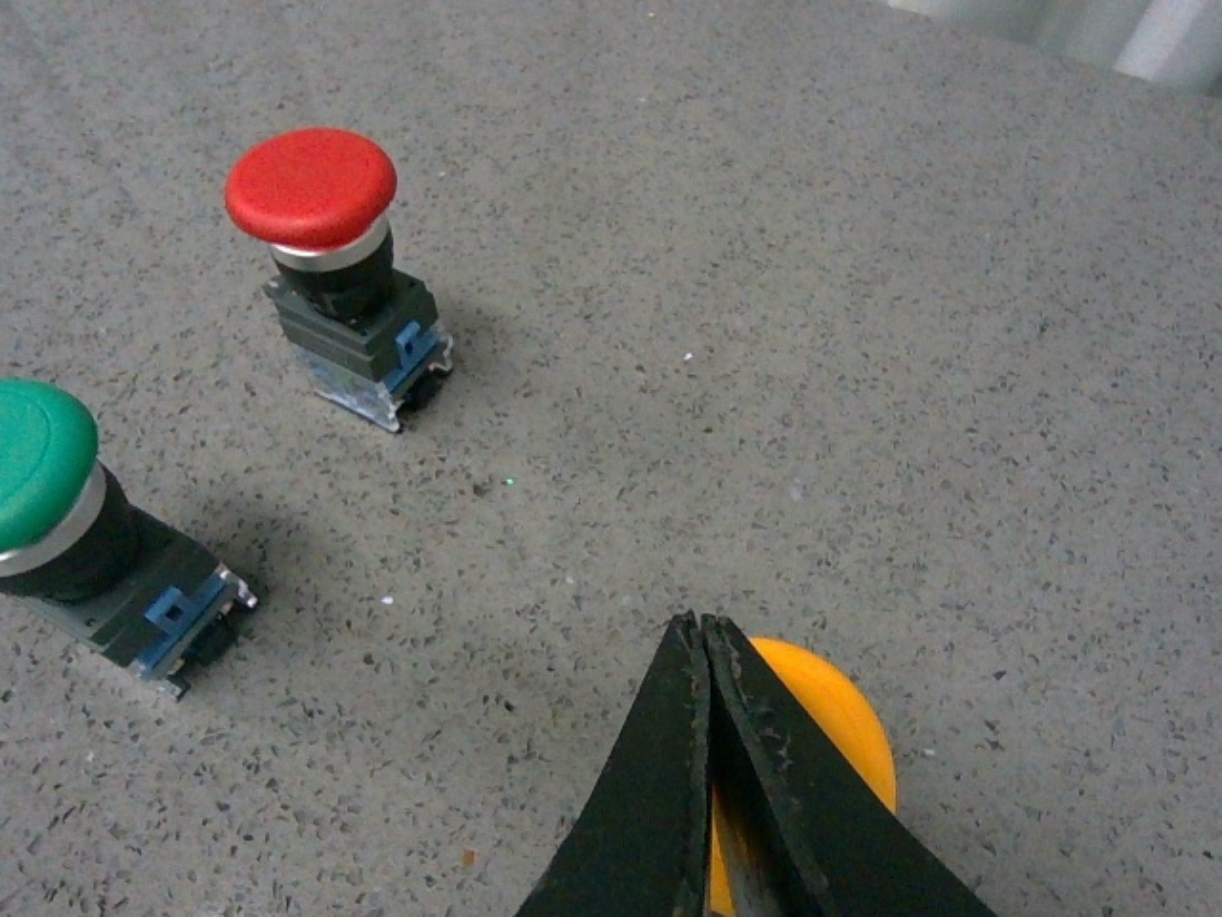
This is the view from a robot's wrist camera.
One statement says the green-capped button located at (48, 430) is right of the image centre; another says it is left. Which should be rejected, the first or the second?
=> the first
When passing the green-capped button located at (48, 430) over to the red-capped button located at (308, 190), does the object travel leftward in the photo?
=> no
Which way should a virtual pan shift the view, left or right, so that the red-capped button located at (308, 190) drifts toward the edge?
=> right
